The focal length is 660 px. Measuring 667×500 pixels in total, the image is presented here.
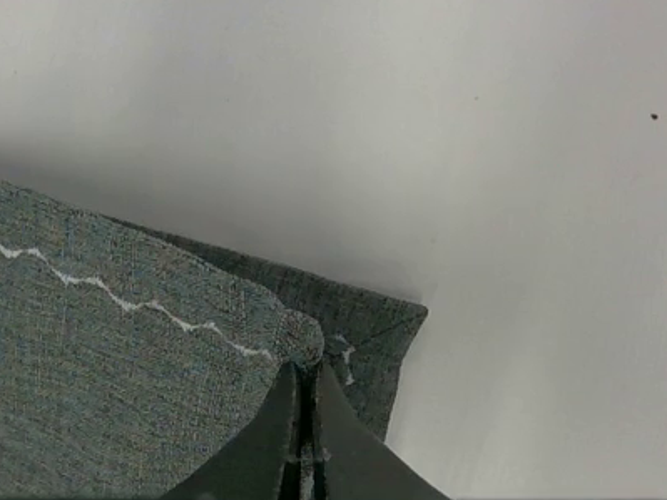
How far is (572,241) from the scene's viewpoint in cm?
24.7

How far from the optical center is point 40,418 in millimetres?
229

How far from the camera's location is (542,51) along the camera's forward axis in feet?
0.811

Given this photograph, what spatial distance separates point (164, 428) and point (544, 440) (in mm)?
141

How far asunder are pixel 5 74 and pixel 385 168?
5.49 inches

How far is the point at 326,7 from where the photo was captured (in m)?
0.240

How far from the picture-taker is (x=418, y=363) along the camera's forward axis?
0.241m

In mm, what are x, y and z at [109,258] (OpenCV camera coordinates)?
(-78, 3, 226)

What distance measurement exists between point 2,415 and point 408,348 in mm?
148

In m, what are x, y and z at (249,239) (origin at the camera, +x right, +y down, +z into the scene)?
(-0.030, -0.003, 0.235)

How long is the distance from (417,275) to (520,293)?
0.040 metres

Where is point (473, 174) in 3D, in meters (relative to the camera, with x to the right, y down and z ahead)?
(0.052, -0.028, 0.244)

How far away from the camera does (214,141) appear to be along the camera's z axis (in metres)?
0.235

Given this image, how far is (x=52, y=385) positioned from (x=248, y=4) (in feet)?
0.506

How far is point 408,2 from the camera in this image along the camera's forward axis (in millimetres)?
243

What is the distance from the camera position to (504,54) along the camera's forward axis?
24.6cm

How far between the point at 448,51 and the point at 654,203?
0.097m

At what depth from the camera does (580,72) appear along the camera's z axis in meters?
0.248
